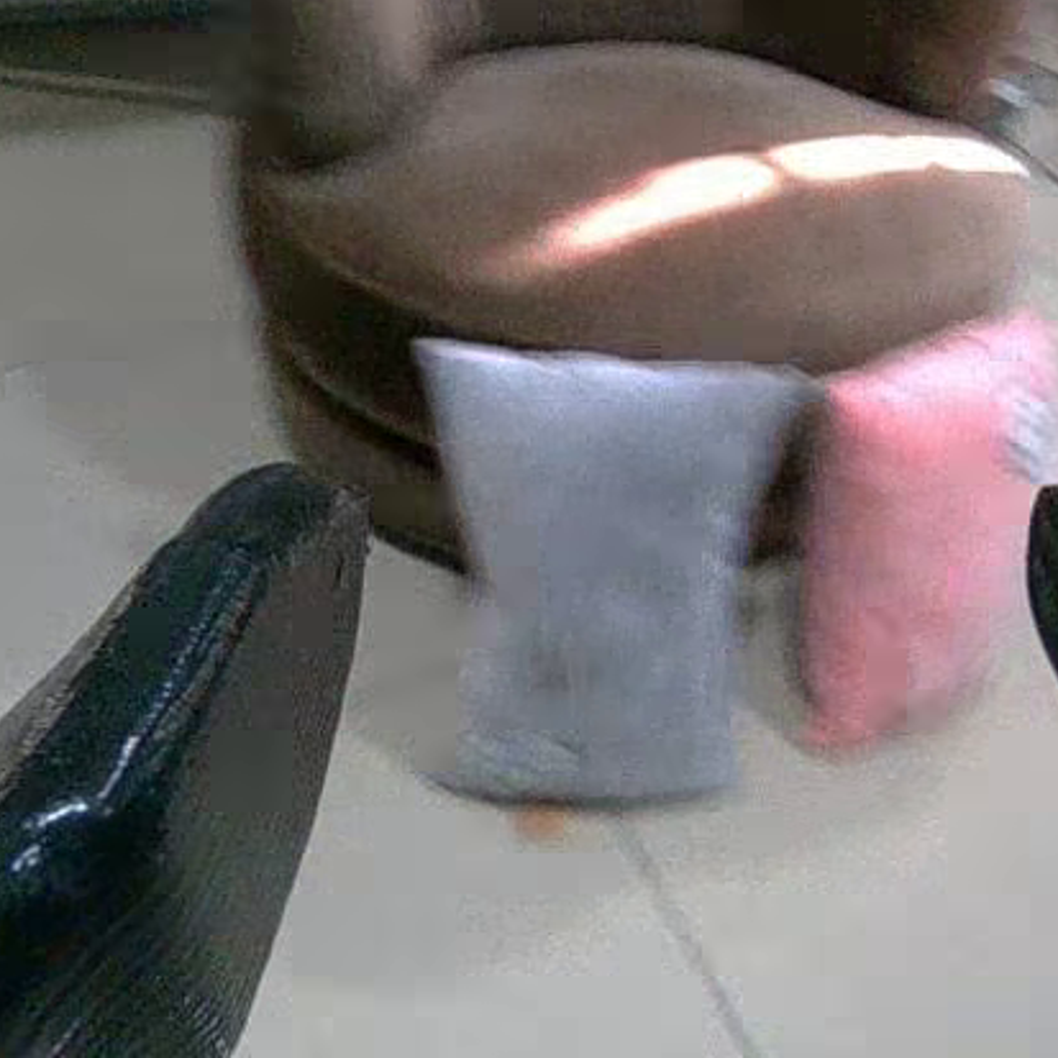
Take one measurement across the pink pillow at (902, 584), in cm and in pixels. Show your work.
Real size ≈ 37.1 cm
Opposite edges: (874, 739), (947, 339)
Size in the image = sqrt((947 - 874)^2 + (739 - 339)^2) = 407 px
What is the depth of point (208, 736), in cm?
6.5
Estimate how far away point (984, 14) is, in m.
1.043
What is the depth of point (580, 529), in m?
0.721
